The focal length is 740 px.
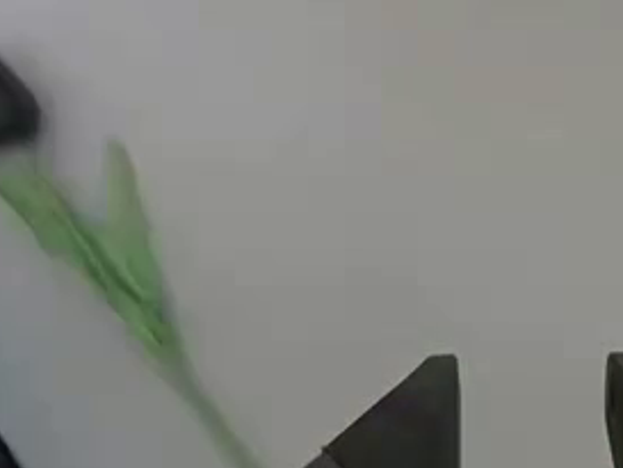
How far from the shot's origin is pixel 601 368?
0.362 meters

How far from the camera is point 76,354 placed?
0.348 metres

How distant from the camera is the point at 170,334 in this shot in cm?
35.0

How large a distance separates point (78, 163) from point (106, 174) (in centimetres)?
1.2

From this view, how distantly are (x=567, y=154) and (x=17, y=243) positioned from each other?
0.252 meters

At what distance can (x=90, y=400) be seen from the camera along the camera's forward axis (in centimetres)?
34.9

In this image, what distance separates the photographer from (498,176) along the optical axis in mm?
351

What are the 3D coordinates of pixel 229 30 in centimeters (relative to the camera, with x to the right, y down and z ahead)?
(-3.4, -8.9, 34.3)

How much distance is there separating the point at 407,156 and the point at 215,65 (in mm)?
94

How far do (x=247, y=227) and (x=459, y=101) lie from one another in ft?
0.377

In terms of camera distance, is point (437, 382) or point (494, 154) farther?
point (494, 154)

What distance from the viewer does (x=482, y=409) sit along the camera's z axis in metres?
0.362

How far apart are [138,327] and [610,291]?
0.228 metres

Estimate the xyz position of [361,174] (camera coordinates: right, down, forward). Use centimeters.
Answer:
(2.4, -2.8, 35.0)

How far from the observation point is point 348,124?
348 millimetres

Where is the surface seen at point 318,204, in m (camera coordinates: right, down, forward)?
(0.004, -0.014, 0.351)

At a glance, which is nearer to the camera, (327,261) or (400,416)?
(400,416)

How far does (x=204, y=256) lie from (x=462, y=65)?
149 millimetres

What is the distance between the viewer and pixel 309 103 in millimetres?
347

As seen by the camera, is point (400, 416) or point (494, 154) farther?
point (494, 154)

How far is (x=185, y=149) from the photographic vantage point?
34.7 centimetres
